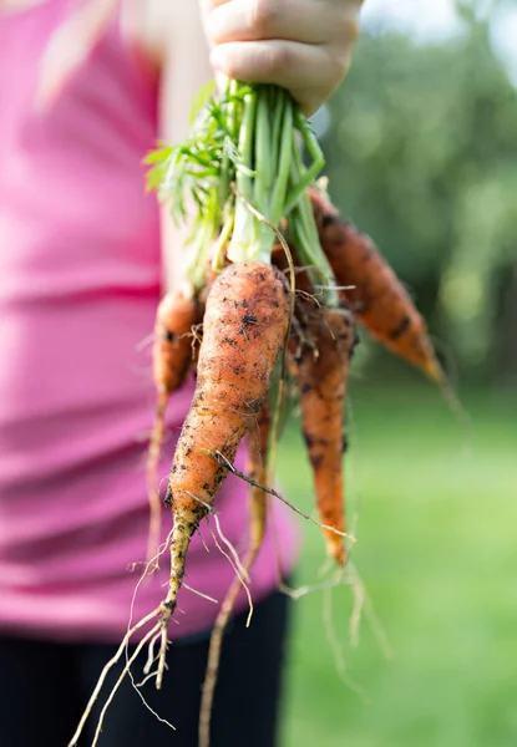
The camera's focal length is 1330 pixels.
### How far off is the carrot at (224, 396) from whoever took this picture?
60.8 centimetres

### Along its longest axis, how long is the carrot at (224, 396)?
17.0 centimetres

